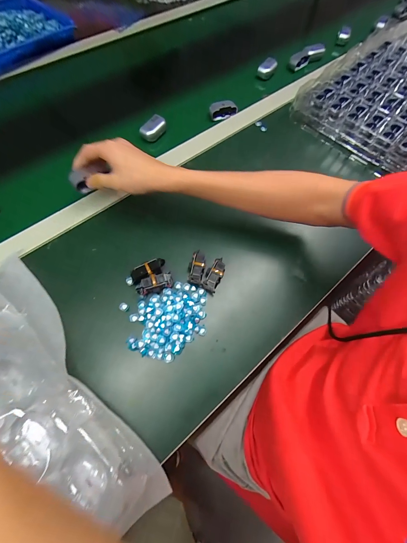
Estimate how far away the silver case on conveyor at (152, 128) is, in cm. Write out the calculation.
Edges: (164, 118), (143, 139)
Physical size ≈ 5.9 cm
Size in pixels = √((164 − 143)² + (139 − 118)²) = 30 px
Focal length ≈ 240 px
Depth = focal length × physical size ÷ size in pixels = 240 × 5.9 ÷ 30 = 47.2 cm
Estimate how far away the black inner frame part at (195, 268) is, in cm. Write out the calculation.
Edges: (200, 251), (192, 284)
Physical size ≈ 5.2 cm
Size in pixels = √((200 − 192)² + (284 − 251)²) = 34 px
Depth = focal length × physical size ÷ size in pixels = 240 × 5.2 ÷ 34 = 36.7 cm
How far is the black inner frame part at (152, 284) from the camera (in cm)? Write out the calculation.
Edges: (135, 288), (172, 279)
Physical size ≈ 5.6 cm
Size in pixels = √((172 − 135)² + (288 − 279)²) = 38 px
Depth = focal length × physical size ÷ size in pixels = 240 × 5.6 ÷ 38 = 35.4 cm
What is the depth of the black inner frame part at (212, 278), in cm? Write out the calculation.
Edges: (222, 259), (205, 290)
Physical size ≈ 5.4 cm
Size in pixels = √((222 − 205)² + (290 − 259)²) = 35 px
Depth = focal length × physical size ÷ size in pixels = 240 × 5.4 ÷ 35 = 37.0 cm
